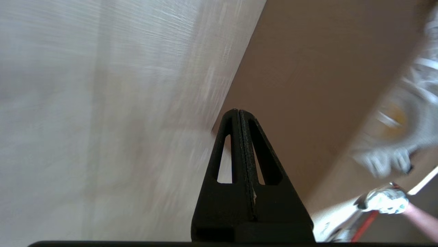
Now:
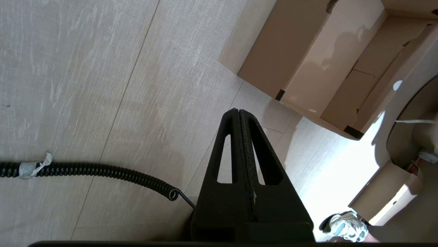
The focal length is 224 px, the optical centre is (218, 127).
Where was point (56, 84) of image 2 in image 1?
out of view
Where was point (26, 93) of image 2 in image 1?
out of view
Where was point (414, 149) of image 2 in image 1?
out of view
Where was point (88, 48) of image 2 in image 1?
out of view
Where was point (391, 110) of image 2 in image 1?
out of view
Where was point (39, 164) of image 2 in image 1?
out of view
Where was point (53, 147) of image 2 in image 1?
out of view
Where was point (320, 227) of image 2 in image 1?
[353, 203]
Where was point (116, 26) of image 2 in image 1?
out of view
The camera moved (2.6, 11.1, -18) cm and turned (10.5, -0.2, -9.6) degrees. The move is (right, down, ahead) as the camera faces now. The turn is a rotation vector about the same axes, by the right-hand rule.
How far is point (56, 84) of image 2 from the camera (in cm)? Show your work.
Same point in image 1: out of view, so can't triangulate
Depth by eye ≈ 30.6 cm
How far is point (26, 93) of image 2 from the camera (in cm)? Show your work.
Same point in image 1: out of view, so can't triangulate
Depth by eye ≈ 29.6 cm
